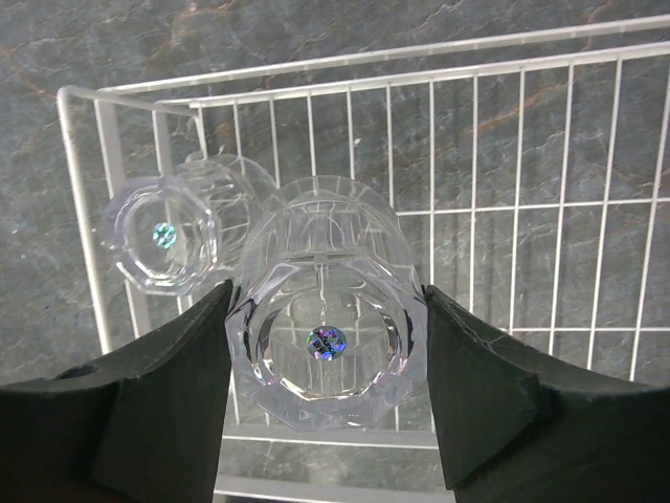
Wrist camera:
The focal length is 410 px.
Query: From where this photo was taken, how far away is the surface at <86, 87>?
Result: 0.339 m
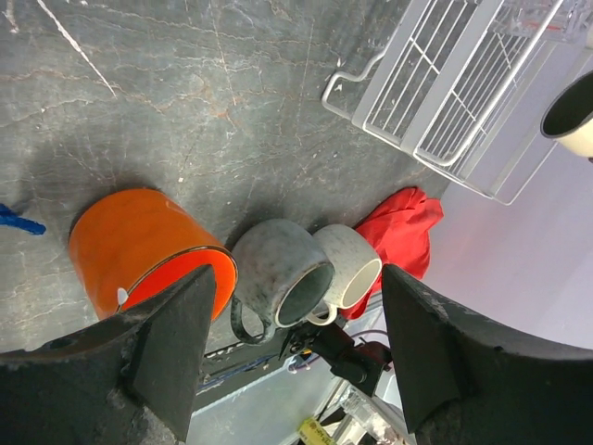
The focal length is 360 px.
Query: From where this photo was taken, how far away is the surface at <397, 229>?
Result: 0.589 m
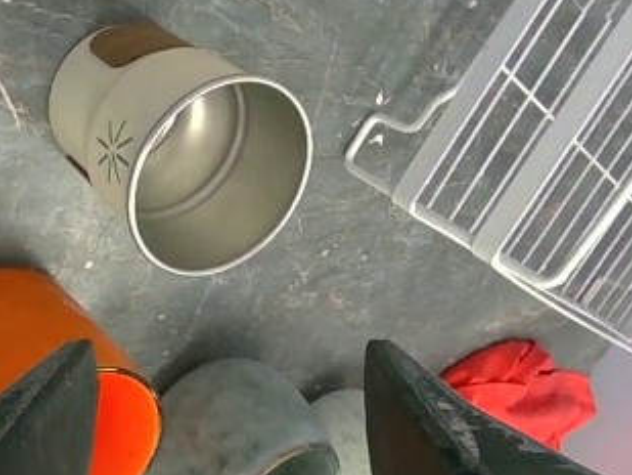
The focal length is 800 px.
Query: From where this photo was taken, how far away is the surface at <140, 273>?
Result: 0.388 m
